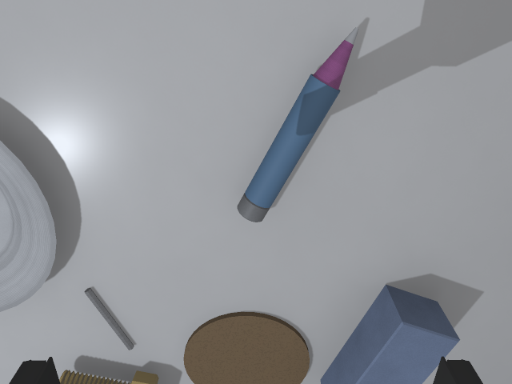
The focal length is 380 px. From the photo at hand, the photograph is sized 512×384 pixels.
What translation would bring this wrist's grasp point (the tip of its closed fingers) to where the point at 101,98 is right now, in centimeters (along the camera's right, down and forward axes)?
(-8.0, -10.3, 9.3)

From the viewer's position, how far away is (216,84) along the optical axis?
201 mm

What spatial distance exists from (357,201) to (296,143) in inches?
2.40

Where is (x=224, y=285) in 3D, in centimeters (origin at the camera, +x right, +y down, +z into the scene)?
(-2.1, 6.4, 26.0)

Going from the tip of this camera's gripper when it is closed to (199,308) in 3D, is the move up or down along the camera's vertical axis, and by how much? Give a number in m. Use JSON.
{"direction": "down", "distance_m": 0.028}

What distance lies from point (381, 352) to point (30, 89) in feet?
0.826

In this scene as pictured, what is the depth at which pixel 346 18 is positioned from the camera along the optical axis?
18.7 centimetres

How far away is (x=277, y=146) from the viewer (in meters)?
0.201

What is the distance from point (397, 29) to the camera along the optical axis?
0.619 ft

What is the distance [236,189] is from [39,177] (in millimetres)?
116

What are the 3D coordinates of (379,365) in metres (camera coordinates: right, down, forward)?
(0.078, 0.109, 0.243)

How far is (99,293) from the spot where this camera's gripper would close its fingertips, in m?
0.186

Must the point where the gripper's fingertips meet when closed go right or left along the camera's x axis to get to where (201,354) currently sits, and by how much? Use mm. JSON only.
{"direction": "left", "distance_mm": 38}

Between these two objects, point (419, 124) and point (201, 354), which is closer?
point (419, 124)

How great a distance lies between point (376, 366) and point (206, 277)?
0.123 metres

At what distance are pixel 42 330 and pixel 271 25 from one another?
0.855 ft

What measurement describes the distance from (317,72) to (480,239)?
5.99 inches

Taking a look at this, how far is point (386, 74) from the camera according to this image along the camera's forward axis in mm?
198

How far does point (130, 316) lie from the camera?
0.273 meters

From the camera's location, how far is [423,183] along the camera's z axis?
0.225m

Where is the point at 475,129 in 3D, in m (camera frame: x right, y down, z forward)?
(0.120, -0.034, 0.211)

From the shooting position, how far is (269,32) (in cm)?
19.0

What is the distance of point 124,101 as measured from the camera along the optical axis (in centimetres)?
20.5

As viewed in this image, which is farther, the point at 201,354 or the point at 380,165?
the point at 201,354

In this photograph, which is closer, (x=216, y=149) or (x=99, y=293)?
(x=216, y=149)
